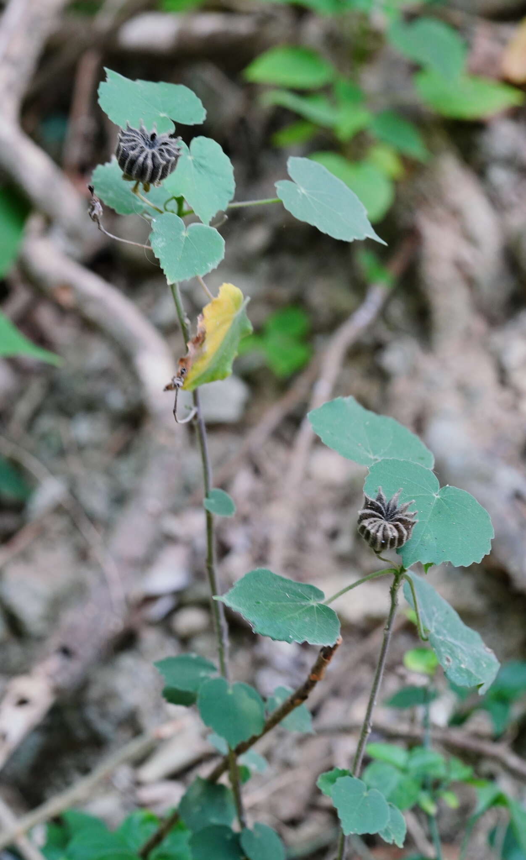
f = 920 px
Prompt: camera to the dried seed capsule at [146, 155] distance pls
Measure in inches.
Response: approximately 8.9 inches

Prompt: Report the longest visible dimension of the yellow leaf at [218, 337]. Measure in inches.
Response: approximately 1.2 inches

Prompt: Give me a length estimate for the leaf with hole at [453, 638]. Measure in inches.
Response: approximately 1.5 inches

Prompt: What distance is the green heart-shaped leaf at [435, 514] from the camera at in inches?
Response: approximately 8.9 inches

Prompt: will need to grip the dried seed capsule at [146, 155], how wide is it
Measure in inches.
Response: approximately 0.6 inches

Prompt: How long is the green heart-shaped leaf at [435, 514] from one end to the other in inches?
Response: approximately 1.4 inches

